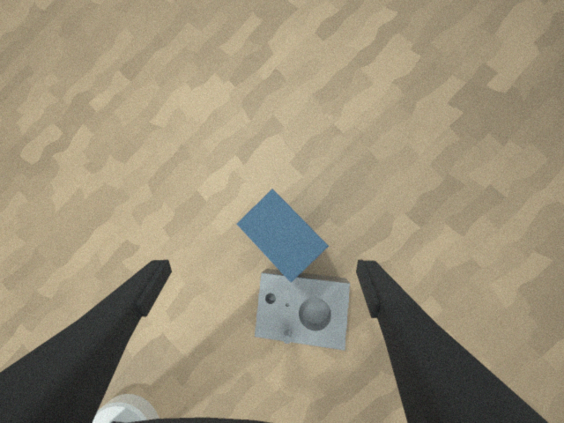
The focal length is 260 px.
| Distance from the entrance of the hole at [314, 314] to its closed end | 2.4 cm |
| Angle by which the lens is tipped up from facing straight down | 8° |
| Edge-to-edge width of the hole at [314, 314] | 3.6 cm |
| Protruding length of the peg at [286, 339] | 1.8 cm |
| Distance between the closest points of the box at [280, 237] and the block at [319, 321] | 1.1 cm |
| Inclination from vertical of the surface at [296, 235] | 90° |
